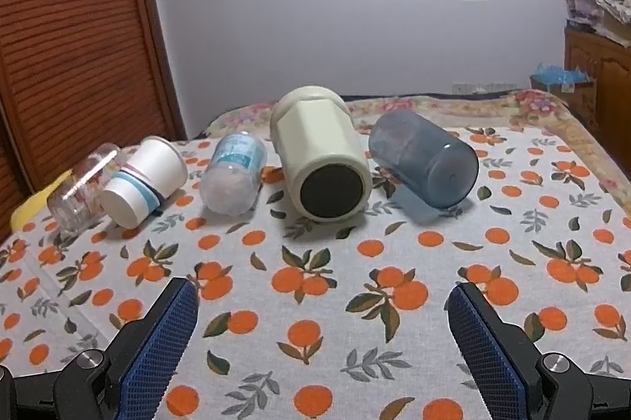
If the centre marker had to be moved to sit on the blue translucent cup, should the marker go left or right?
right
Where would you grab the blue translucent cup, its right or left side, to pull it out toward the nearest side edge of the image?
right
